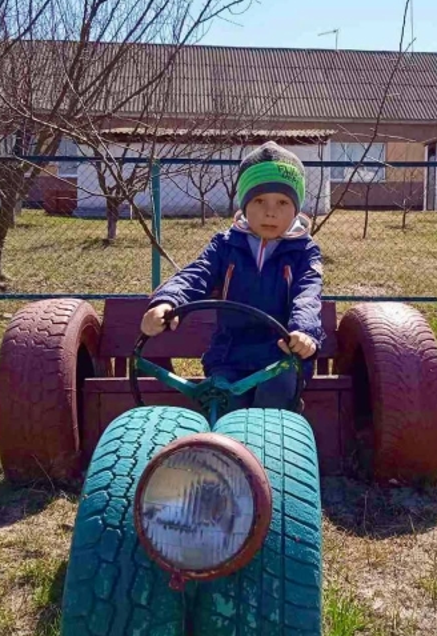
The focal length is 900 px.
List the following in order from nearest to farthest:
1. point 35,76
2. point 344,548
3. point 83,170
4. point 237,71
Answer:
1. point 344,548
2. point 35,76
3. point 83,170
4. point 237,71

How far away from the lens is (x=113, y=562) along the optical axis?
178cm

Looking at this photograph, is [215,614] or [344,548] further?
[344,548]

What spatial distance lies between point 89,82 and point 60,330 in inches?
217

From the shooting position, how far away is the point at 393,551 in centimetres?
304

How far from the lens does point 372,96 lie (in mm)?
29626

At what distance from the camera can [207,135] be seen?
10.6m

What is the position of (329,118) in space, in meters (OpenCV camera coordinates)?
(3.49, -6.27, 28.13)

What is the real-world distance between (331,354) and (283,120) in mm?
24536

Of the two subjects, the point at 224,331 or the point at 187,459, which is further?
the point at 224,331

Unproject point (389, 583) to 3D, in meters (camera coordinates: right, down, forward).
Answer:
(0.53, 0.83, 2.82)

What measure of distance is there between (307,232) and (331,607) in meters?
1.41

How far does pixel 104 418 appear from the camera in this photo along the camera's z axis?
3628 mm

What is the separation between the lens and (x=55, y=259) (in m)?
11.9

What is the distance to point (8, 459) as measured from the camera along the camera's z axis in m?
3.49

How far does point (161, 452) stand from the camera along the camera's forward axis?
1663mm

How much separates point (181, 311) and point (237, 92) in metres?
24.9

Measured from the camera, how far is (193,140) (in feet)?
29.8

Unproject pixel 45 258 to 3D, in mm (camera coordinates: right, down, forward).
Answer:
(-2317, -805, 12024)

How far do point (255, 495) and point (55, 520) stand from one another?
183 centimetres

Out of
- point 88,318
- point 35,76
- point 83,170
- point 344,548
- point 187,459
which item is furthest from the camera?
point 83,170

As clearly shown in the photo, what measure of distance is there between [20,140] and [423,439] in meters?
6.41

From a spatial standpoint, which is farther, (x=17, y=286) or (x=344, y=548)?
(x=17, y=286)
